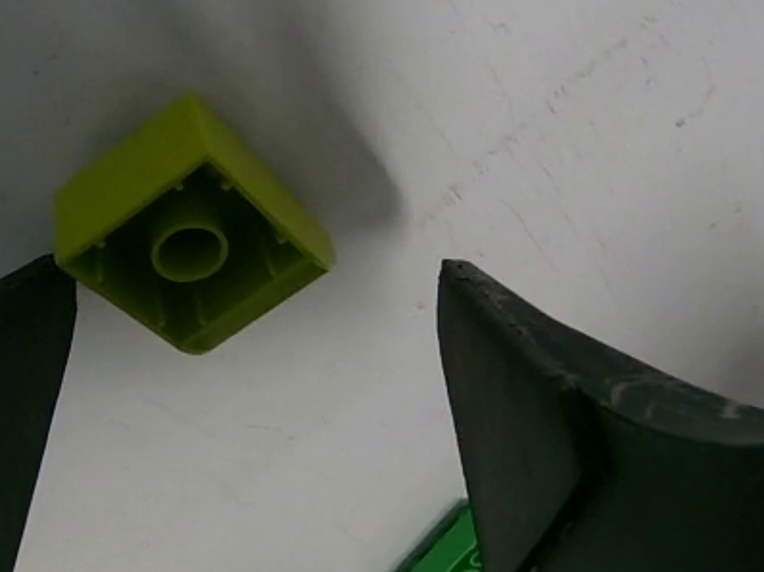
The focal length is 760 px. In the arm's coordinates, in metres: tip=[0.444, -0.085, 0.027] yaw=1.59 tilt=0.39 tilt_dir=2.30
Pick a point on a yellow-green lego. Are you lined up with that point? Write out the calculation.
Yellow-green lego: at (175, 225)
Where the gripper would land: (252, 274)
Error right in the image ≈ -0.016 m
Error up in the image ≈ 0.022 m
Image right, in the arm's axes = (cos(yaw), sin(yaw)) = (cos(1.59), sin(1.59)) = (-0.019, 1.000)
Image up, in the arm's axes = (-sin(yaw), cos(yaw)) = (-1.000, -0.019)
Move = error right × image right + error up × image up = -0.016 × (-0.019, 1.000) + 0.022 × (-1.000, -0.019) = (-0.022, -0.016) m
New position = tip + move = (0.444, -0.085) + (-0.022, -0.016) = (0.422, -0.101) m
Length of the move = √((-0.022)² + (-0.016)²) = 0.027 m
Lined up (within 0.02 m)? 0.027 ≥ 0.02, so no
